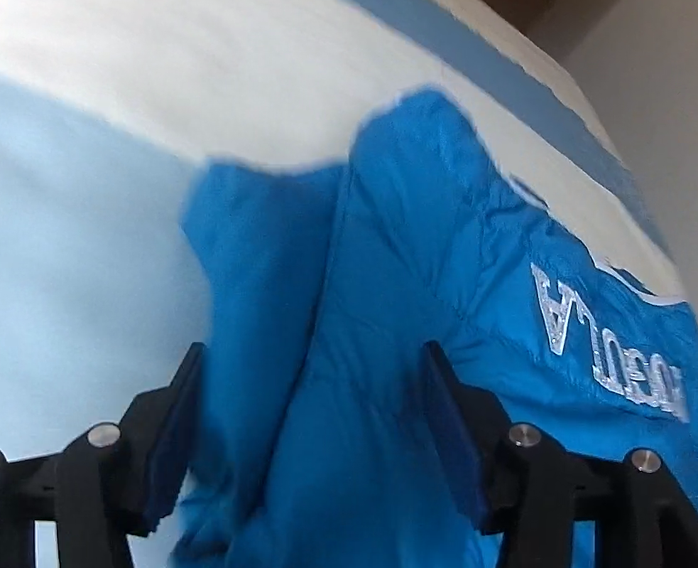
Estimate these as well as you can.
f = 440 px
In this image, the depth of the spot at 620,116 is roughly 59in.
Along the camera's viewing axis, the spot at 111,311 is 6in out.
Seen from the camera, of the spot at 586,21 and the spot at 317,389 the further one is the spot at 586,21.
The estimated depth of the spot at 402,16 from the camera is 20in.
Looking through the camera, the spot at 23,298 is about 5in away.
As the crow flies, the spot at 620,116 to the spot at 111,311 is 78in.
The distance separating the spot at 586,21 and the spot at 402,16 is roughly 86in.
